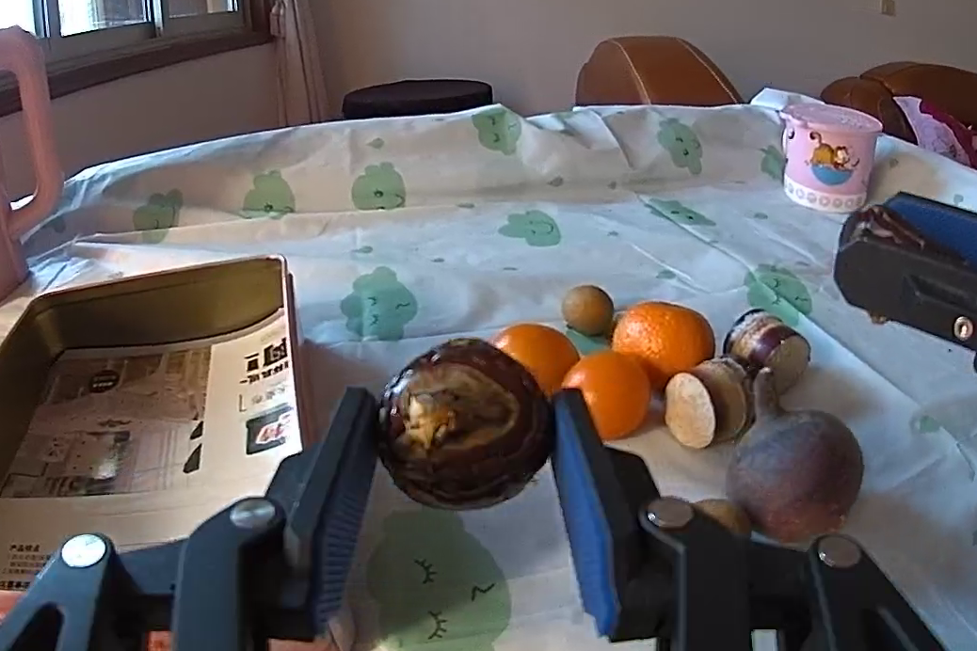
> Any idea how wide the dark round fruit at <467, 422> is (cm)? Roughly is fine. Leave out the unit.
3
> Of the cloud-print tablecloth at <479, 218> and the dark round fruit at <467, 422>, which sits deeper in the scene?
cloud-print tablecloth
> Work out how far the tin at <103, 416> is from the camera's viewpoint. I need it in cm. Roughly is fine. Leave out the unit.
23
